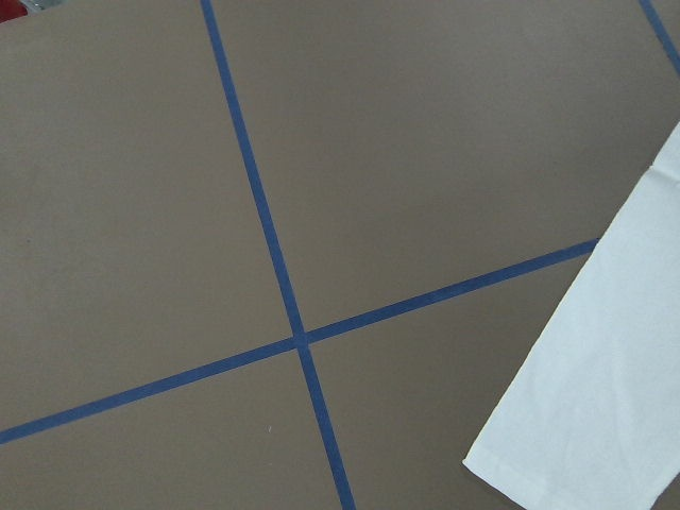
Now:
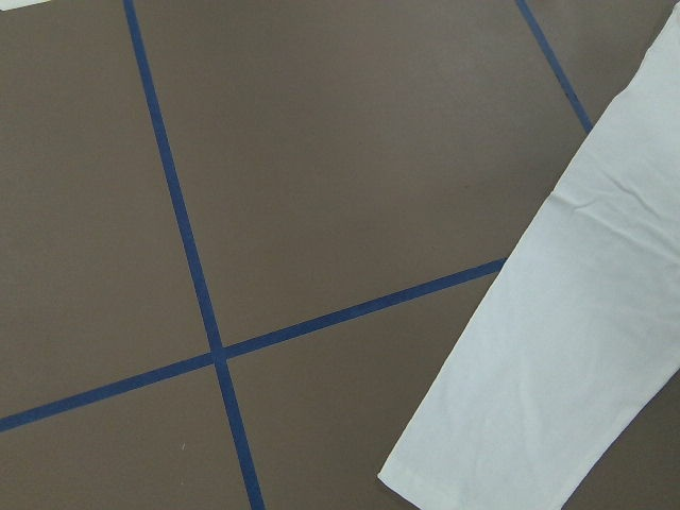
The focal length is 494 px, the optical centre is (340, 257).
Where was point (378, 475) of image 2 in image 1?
[463, 461]
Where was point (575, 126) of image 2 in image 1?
[677, 91]
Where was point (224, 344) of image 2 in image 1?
[306, 329]
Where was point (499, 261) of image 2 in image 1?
[592, 242]
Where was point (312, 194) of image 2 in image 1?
[391, 175]
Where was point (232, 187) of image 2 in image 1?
[308, 169]
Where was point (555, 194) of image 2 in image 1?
[654, 169]
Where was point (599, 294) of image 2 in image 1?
out of view
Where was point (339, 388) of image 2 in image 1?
[422, 373]
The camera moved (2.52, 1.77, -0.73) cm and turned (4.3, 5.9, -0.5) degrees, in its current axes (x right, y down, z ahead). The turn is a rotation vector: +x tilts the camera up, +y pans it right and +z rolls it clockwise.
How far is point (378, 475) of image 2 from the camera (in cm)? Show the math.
In image 1: (463, 461)
Lens distortion: small
Without the rotation = (463, 461) rotated by (-4.3, -5.9, 0.5) degrees = (411, 502)
Shift in x = 411 − 378 = 33 px
Pixels from centre = 411 − 340 = 71 px
Depth = (focal length × move right − pixels from centre × move ahead) / shift = (494 × 2.52 − 71 × (-0.73)) / 33 = (1244.88 − (-51.83)) / 33 = 1296.71 / 33 = 39.3 cm
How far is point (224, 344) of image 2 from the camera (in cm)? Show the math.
In image 1: (306, 329)
Lens distortion: small
Without the rotation = (306, 329) rotated by (-4.3, -5.9, 0.5) degrees = (253, 368)
Shift in x = 253 − 224 = 29 px
Pixels from centre = 253 − 340 = -87 px
Depth = (focal length × move right − pixels from centre × move ahead) / shift = (494 × 2.52 − (-87) × (-0.73)) / 29 = (1244.88 − 63.51) / 29 = 1181.37 / 29 = 40.7 cm
